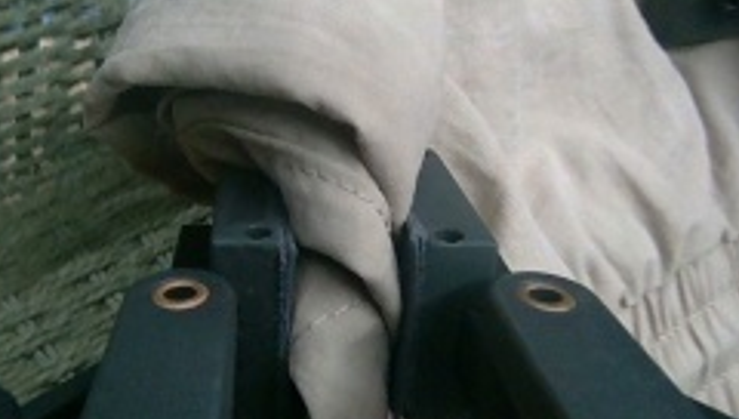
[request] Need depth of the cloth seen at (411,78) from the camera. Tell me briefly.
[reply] About 9.5 cm.
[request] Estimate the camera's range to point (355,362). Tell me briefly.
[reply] 8.4 cm, roughly.
